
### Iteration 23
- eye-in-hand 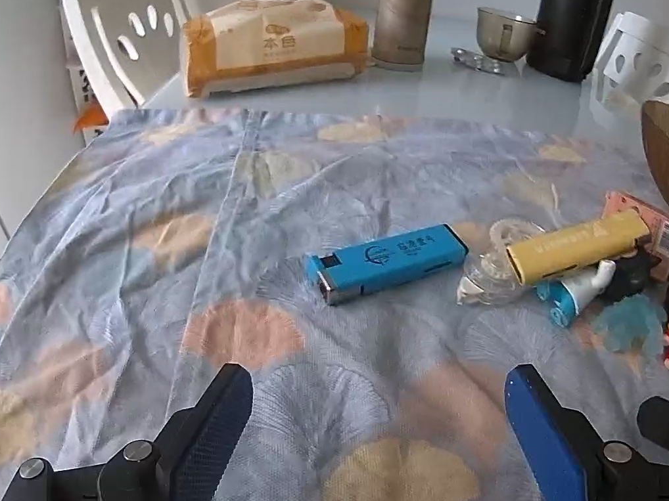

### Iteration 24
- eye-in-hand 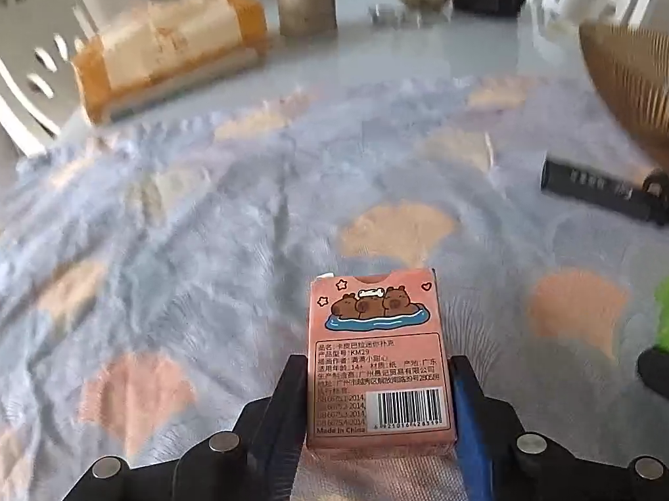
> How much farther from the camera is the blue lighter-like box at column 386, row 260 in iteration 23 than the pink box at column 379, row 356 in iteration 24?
8 cm
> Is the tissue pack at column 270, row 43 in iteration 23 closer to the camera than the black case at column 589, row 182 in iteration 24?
No
